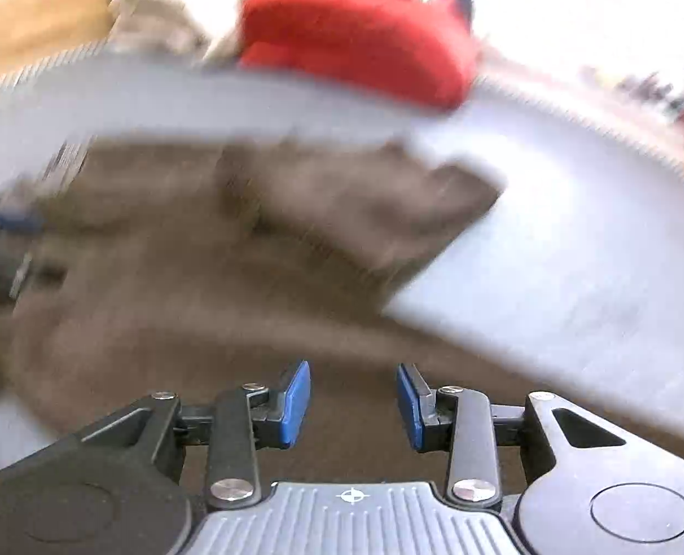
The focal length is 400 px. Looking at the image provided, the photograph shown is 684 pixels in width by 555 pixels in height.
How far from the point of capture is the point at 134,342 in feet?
0.989

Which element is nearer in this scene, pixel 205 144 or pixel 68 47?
pixel 205 144

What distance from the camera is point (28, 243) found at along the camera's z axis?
1.159 feet

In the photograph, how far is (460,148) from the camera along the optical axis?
76.1 cm

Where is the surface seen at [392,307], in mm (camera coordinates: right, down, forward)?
(47, 28, 376)

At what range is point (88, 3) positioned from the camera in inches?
34.54

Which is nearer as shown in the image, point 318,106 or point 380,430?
point 380,430

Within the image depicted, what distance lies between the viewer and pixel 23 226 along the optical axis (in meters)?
0.357

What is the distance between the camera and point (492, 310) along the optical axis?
1.333 feet

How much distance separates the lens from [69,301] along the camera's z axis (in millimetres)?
319

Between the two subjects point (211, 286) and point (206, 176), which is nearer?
point (211, 286)

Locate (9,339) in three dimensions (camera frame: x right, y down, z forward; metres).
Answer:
(-0.300, 0.055, 0.273)

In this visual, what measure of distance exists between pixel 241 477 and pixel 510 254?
0.496m

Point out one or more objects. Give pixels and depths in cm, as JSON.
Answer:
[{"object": "red blanket", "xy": [358, 39], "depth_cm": 80.4}, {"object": "pants", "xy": [204, 301], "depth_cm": 34.6}]

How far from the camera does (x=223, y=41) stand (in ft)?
2.924

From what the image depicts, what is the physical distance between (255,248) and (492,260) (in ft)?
0.922

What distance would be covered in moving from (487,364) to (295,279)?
0.192 metres

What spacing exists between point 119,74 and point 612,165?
1.393m
